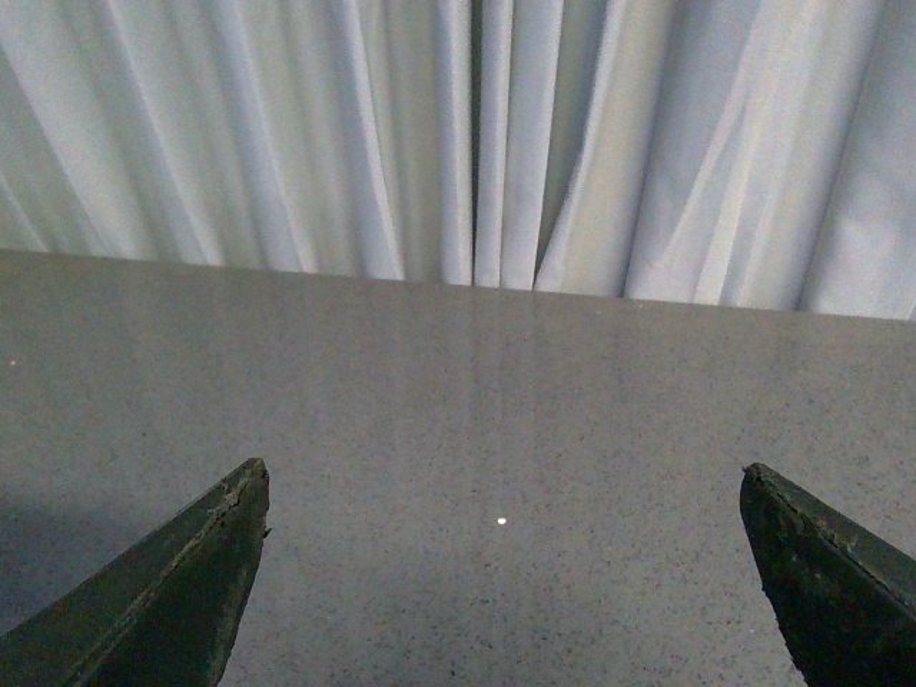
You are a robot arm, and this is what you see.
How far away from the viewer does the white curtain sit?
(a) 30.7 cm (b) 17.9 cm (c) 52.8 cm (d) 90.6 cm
c
